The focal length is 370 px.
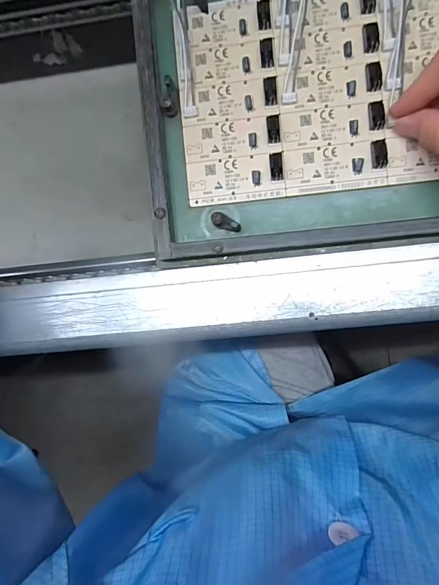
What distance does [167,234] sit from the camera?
253 mm

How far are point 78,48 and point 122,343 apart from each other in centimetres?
30.1

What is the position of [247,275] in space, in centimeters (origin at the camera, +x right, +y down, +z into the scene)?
(1.9, -1.1, 24.7)

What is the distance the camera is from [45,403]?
45.35 inches

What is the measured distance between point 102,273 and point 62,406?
1029mm

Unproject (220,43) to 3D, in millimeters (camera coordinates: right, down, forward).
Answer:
(2, -164, 256)

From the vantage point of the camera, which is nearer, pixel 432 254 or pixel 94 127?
pixel 432 254

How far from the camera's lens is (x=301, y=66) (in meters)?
0.247

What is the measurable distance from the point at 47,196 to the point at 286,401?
357 mm

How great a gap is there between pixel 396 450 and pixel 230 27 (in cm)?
33.6

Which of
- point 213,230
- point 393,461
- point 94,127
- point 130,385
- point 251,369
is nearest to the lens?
point 213,230

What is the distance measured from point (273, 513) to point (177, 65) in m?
0.300

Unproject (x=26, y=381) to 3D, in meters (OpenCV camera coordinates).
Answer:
(-0.586, 0.276, 1.169)

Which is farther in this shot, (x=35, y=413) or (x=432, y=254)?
(x=35, y=413)

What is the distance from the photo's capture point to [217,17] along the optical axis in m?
0.256

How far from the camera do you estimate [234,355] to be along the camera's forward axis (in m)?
0.469

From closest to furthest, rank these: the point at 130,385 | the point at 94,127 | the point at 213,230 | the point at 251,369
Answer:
the point at 213,230 → the point at 94,127 → the point at 251,369 → the point at 130,385

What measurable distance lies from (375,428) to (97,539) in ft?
0.765

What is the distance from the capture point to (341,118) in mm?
243

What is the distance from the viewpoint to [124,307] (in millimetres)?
256

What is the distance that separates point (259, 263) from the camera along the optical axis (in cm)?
24.8

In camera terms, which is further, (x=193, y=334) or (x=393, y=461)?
(x=393, y=461)

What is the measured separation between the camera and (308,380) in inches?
18.78
